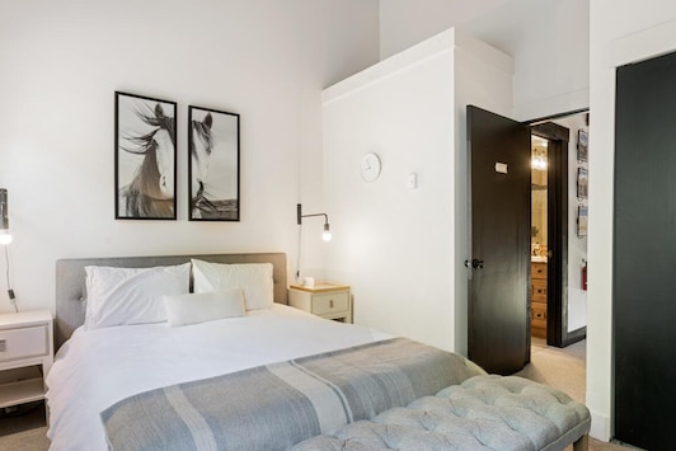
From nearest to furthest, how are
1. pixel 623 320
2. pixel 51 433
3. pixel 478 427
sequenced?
pixel 478 427
pixel 51 433
pixel 623 320

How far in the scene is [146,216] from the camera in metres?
3.29

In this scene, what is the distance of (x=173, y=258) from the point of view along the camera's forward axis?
10.8ft

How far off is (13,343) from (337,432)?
214cm

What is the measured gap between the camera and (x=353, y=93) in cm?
391

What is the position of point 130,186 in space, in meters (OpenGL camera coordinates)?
(-1.55, 0.29, -3.23)

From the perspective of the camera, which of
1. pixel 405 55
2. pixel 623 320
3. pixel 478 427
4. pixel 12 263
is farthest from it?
pixel 405 55

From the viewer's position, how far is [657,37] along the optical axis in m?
2.11

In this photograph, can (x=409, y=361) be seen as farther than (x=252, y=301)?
No

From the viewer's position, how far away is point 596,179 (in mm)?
2342

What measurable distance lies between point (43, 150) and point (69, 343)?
131cm

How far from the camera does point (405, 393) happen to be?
1.72m

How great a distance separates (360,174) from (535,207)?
308 cm

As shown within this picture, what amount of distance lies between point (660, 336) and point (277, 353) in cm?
198

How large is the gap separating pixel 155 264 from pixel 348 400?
7.22 feet

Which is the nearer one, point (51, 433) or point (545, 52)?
point (51, 433)

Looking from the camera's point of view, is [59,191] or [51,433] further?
[59,191]

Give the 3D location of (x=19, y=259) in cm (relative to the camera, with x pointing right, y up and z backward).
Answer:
(-209, -23, -287)

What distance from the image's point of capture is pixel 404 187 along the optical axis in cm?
341

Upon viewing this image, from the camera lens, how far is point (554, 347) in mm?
4063

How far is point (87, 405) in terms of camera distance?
5.27ft

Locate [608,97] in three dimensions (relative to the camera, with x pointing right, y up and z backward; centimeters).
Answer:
(154, 73, -231)

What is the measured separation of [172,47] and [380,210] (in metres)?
2.12
